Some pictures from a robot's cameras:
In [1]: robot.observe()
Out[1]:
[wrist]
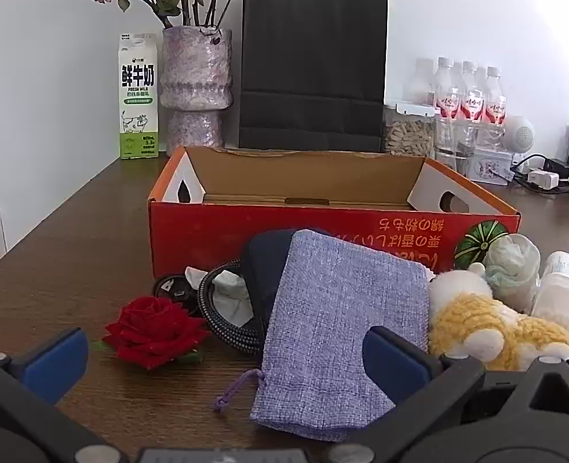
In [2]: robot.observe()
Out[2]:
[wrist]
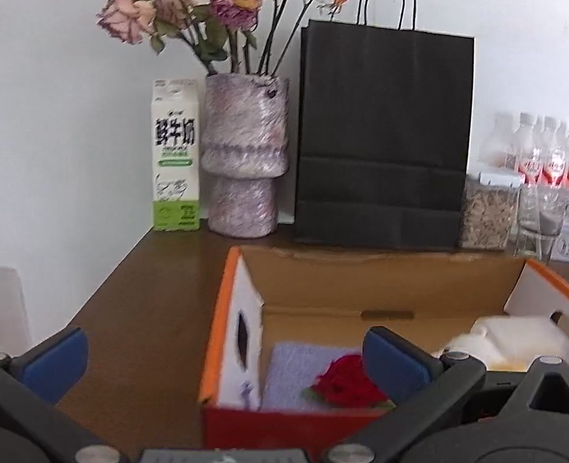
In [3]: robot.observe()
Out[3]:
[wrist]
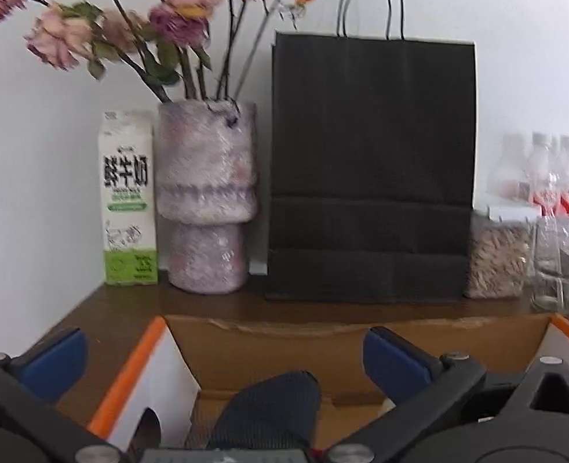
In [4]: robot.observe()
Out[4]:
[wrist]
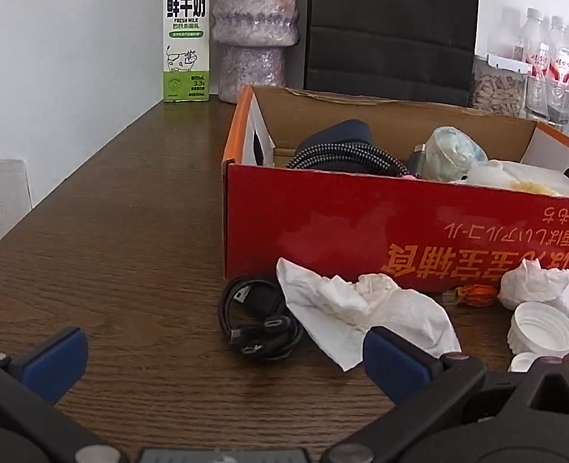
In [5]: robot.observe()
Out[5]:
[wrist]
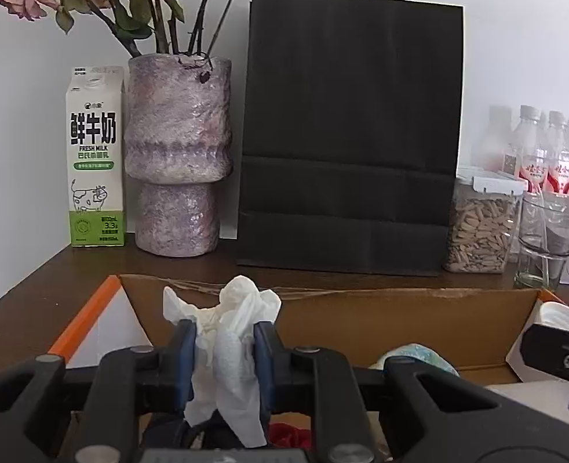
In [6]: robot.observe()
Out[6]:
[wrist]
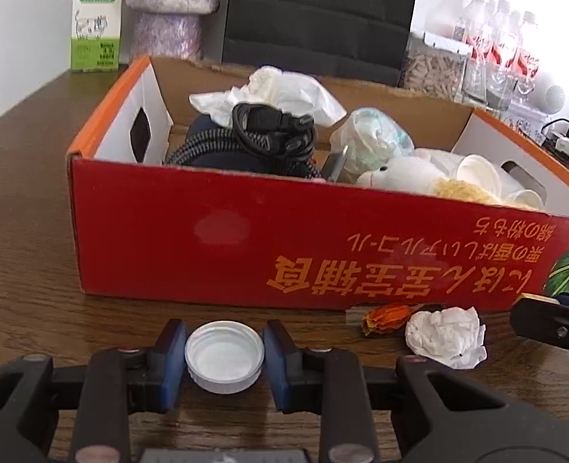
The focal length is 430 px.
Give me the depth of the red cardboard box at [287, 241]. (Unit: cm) approximately 18.3 cm
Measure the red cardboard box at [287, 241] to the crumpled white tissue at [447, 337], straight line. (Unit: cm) approximately 9.0 cm
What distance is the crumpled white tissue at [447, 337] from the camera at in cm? approximately 19.2 cm
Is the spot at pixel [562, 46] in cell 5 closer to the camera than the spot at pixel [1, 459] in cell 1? no
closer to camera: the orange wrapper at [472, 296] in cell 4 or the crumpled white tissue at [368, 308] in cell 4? the crumpled white tissue
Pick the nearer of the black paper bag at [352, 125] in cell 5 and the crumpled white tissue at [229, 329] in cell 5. the crumpled white tissue
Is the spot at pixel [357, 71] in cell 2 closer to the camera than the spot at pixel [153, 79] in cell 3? no
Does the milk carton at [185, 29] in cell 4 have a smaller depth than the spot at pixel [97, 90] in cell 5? no
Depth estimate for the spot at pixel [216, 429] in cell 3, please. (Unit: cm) approximately 23.4 cm
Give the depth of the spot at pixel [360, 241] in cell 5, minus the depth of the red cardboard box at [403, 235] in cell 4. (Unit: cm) 28.4 cm
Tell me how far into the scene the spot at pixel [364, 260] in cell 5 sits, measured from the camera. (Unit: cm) approximately 51.4 cm
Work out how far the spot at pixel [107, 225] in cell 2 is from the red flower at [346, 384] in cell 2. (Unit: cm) approximately 61.9 cm
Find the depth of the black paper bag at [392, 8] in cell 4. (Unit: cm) approximately 56.2 cm
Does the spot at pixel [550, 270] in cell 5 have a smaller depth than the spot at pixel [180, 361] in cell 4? no
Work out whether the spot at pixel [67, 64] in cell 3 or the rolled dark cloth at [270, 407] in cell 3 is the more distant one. the spot at pixel [67, 64] in cell 3
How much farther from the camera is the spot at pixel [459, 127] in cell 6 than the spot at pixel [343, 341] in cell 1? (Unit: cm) 18.1 cm
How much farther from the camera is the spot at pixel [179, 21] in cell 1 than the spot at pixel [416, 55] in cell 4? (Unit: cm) 9.9 cm
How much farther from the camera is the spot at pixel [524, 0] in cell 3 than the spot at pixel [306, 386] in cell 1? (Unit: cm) 33.6 cm
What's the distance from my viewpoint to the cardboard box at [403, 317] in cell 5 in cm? approximately 30.0 cm
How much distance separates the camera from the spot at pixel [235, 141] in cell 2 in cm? approximately 59.8 cm
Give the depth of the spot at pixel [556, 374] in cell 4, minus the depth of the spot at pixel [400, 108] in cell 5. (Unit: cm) -38.8 cm
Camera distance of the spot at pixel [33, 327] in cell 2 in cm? approximately 85.1 cm
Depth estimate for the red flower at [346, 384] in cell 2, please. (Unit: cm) approximately 29.4 cm
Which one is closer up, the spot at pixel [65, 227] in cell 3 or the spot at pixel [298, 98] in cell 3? the spot at pixel [298, 98] in cell 3
